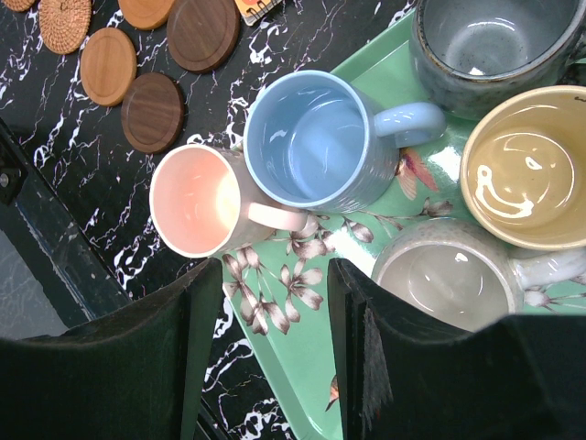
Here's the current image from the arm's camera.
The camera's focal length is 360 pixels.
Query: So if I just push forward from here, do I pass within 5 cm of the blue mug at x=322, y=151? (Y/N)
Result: N.
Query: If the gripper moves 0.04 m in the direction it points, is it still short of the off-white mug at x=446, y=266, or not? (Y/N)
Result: Y.
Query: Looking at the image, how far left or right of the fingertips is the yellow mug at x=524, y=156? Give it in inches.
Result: That's 6.7 in right.
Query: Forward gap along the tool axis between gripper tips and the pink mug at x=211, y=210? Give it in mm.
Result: I'd say 152 mm.
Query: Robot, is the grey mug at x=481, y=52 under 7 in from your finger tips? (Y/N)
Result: N.
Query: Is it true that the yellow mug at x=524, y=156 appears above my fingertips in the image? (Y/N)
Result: Y.
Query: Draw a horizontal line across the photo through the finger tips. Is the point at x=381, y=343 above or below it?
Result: In the photo, the point at x=381, y=343 is below the finger tips.
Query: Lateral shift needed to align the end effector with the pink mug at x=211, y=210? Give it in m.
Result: I'd say 0.070 m left.
